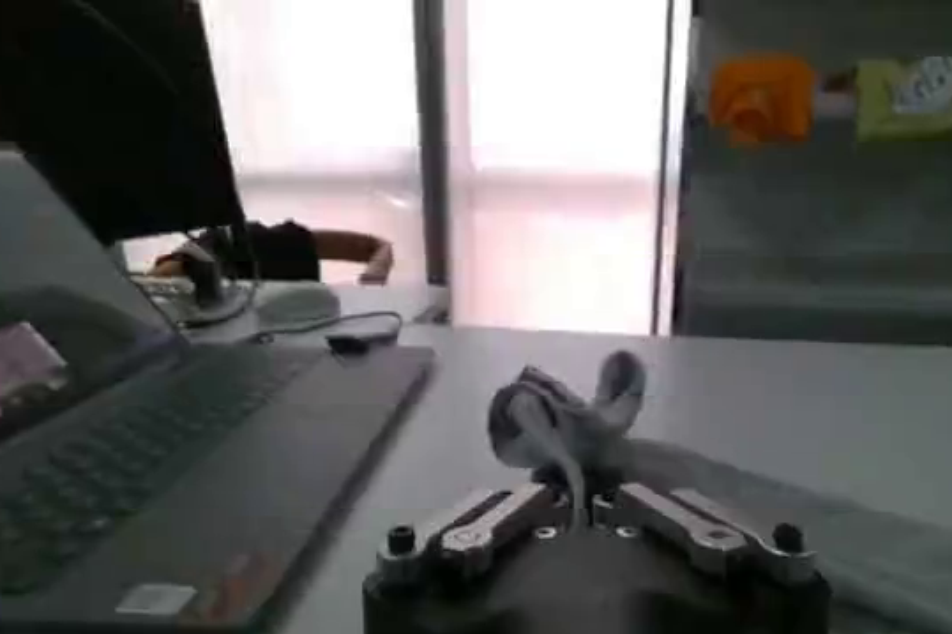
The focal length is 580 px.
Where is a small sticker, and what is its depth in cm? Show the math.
Location: (161, 599)
Endpoints: (122, 599), (191, 599)
Span in the image = 191 - 122 = 69 px
True span ≈ 2.9 cm
Depth = focal length · true span / span in the image = 580 · 2.9 / 69 = 24.4 cm
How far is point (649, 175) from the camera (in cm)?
165.7
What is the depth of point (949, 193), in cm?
138.2
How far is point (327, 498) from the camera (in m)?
0.32
